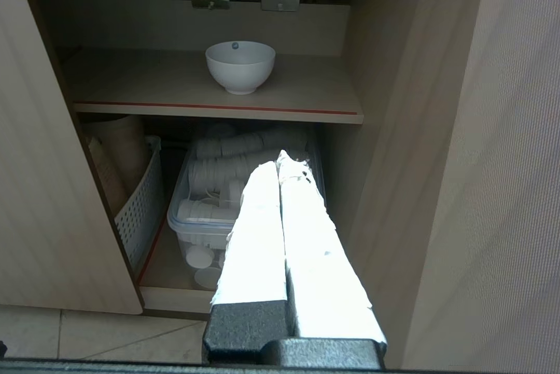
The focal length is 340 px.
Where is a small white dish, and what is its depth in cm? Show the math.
Location: (239, 65)
Edge pixels: (207, 68), (273, 68)
Size in pixels = 273 − 207 = 66 px
Actual size ≈ 10.8 cm
Depth = focal length × actual size ÷ size in pixels = 340 × 10.8 ÷ 66 = 55.6 cm
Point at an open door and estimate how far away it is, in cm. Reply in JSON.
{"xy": [514, 208], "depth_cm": 21.0}
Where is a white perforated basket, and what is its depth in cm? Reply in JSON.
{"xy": [138, 208], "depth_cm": 75.8}
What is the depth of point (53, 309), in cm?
80.7
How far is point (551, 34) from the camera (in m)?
0.187
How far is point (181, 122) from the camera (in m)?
0.957
